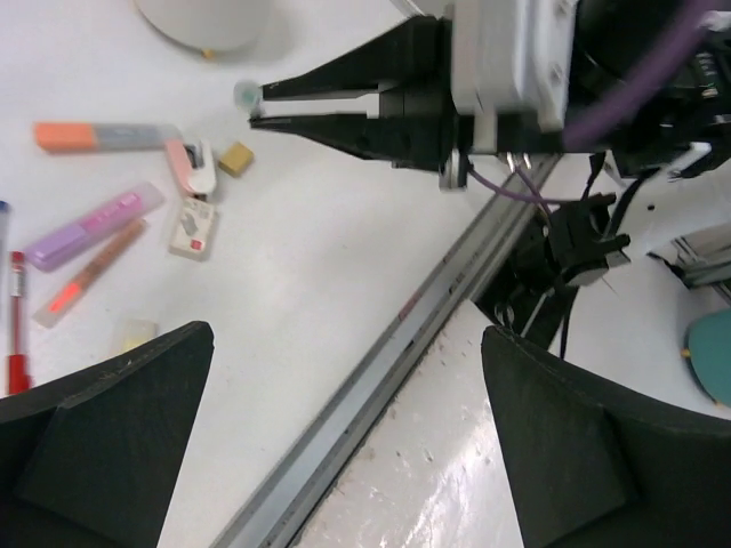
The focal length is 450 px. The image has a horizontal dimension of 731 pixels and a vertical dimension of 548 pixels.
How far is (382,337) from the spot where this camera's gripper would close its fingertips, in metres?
0.33

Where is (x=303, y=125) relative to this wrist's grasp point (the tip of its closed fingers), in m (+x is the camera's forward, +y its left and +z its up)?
(0.091, 0.026, 0.101)

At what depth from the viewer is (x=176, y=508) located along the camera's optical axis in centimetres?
34.4

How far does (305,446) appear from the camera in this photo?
41.2 centimetres

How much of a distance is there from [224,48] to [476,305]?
0.41 m

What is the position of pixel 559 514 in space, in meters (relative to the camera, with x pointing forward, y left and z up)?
(0.092, -0.041, -0.048)

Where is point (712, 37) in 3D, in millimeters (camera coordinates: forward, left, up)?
(207, -165, 114)

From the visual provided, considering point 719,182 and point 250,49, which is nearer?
point 719,182

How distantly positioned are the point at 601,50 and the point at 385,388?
1.158ft

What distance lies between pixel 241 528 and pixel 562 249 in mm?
405

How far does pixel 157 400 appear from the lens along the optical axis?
110mm

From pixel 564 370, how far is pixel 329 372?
348 millimetres

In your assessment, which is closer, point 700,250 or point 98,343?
point 98,343

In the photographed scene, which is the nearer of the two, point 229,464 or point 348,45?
point 229,464

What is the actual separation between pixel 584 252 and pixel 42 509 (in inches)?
18.56

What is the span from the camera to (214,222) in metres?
0.43

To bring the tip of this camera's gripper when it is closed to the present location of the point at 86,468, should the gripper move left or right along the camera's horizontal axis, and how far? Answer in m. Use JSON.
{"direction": "left", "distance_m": 0.046}

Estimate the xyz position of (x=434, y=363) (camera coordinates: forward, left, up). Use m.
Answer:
(0.485, -0.080, -0.090)

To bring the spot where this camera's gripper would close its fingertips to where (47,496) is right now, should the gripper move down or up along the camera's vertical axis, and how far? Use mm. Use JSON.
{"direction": "down", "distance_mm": 18}

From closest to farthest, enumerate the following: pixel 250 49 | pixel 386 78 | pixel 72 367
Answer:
pixel 386 78 < pixel 72 367 < pixel 250 49

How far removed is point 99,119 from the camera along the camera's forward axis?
0.42 m

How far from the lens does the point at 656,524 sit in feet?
0.21

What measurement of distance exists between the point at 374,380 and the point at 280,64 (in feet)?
1.27

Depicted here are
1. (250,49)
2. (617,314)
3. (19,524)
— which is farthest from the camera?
(617,314)

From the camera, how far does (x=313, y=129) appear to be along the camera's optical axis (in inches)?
9.33

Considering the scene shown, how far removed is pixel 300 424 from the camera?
40.5 centimetres

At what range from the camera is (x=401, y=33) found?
0.19m
